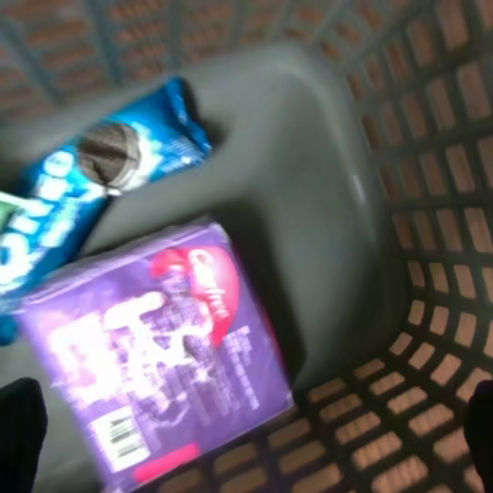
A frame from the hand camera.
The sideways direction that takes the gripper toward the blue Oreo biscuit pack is left.
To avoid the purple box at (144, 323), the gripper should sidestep right.
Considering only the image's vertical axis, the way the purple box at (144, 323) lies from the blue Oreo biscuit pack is down.
